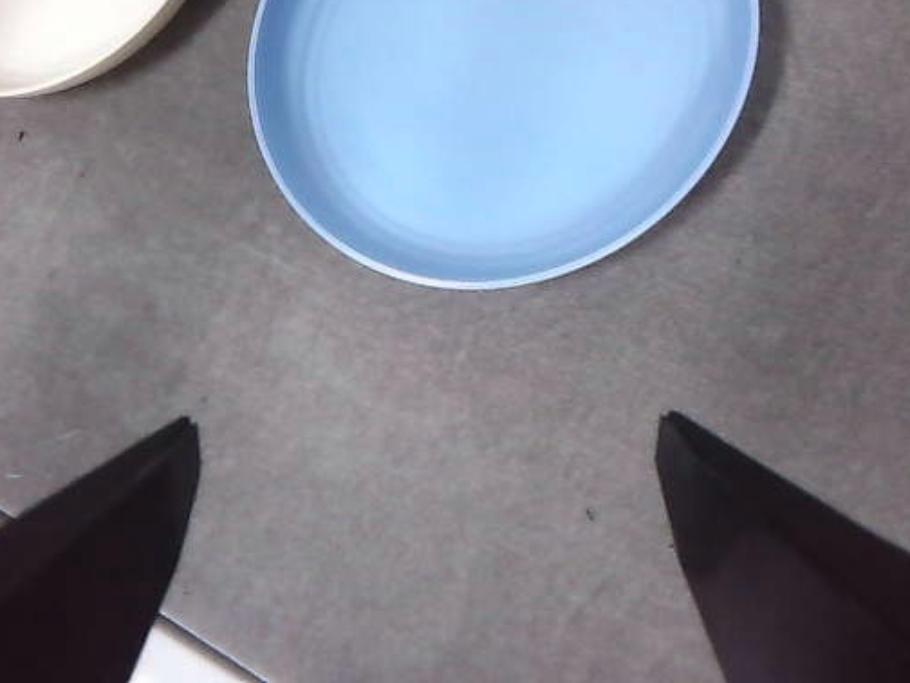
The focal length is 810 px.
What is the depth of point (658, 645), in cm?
27.7
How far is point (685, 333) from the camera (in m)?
0.30
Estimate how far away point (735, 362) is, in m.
0.29
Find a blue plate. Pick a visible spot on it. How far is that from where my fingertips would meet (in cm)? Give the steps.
Where the fingertips would meet: pixel (434, 442), depth ~ 12.3 cm
Blue plate: pixel (504, 49), depth ~ 33.7 cm
Forward = object depth - fingertip depth = 33.7 - 12.3 = 21.4 cm
Right of the fingertips ~ 3.1 cm
Down from the fingertips ~ -11.1 cm
Total distance = sqrt(forward**2 + right**2 + down**2) = sqrt(21.4**2 + 3.1**2 + (-11.1)**2) = 24.3 cm
